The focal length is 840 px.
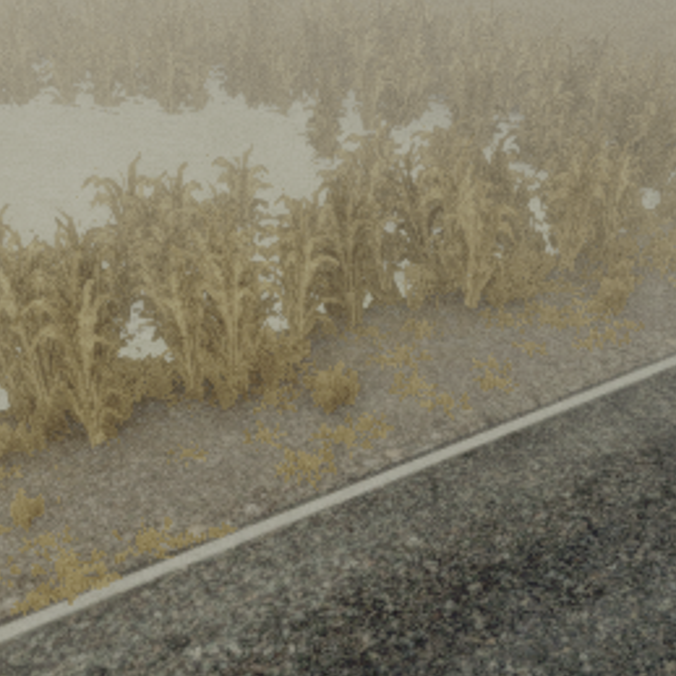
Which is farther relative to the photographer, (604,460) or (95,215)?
(95,215)

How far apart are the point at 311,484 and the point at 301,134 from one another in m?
11.1

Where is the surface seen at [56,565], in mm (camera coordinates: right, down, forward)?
(-2478, 2028, 7121)

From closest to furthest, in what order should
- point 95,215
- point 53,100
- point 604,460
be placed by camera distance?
point 604,460 < point 95,215 < point 53,100

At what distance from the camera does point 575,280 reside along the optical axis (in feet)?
42.0

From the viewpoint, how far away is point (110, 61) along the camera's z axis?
19.6 meters

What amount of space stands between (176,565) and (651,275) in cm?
907

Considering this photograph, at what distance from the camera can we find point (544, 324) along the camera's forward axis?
11.6 meters

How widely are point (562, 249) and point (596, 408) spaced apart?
3984 mm

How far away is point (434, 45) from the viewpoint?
23.1 metres

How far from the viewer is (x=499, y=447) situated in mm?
8823

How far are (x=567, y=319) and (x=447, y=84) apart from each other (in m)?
9.53

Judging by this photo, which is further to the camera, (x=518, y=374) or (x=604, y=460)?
(x=518, y=374)

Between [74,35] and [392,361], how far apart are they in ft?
46.8

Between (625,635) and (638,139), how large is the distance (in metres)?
12.3

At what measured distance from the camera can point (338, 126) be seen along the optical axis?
1900 cm

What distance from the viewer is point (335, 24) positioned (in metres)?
20.8

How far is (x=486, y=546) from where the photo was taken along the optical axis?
740cm

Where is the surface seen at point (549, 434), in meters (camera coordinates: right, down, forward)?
(2.32, 1.11, 9.06)

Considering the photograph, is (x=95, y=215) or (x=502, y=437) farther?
(x=95, y=215)

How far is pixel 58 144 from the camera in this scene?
62.1ft

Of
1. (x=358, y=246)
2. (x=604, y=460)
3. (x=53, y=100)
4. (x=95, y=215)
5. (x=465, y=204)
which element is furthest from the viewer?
(x=53, y=100)

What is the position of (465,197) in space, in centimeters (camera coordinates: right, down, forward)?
(175, -179, 1191)
